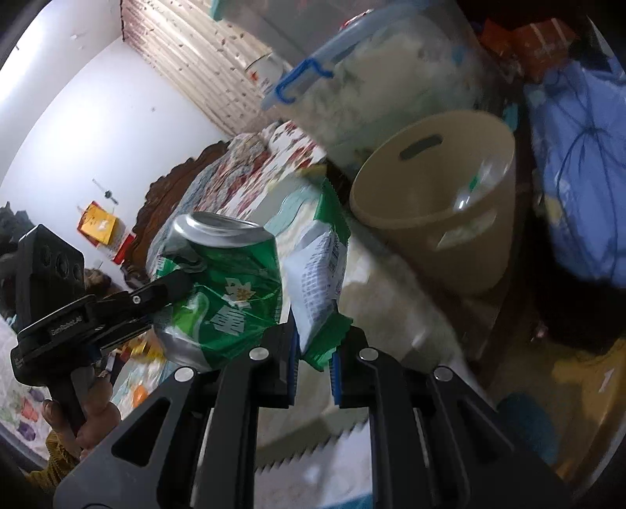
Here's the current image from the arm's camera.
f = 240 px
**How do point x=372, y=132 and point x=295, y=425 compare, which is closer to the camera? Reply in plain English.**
Point x=295, y=425 is in front.

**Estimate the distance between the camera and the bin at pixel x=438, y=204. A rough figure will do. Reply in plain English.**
35 cm from the camera.

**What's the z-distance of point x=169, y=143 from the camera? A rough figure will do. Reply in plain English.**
It's roughly 206 cm from the lens.

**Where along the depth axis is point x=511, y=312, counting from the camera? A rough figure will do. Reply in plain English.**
26 cm from the camera.

